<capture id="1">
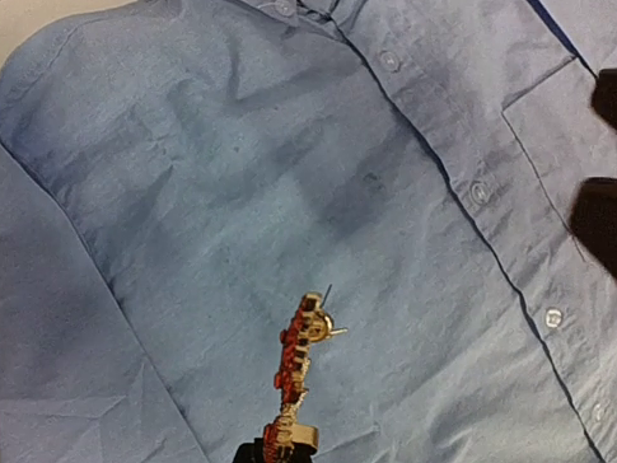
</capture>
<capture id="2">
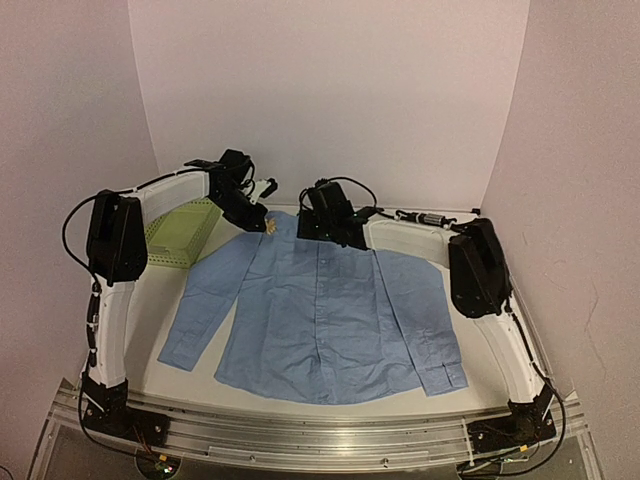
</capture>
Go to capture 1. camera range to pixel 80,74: 188 mm
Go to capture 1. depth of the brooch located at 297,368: 99 mm
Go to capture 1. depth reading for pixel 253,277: 202 mm
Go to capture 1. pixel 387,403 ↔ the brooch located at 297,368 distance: 128 mm
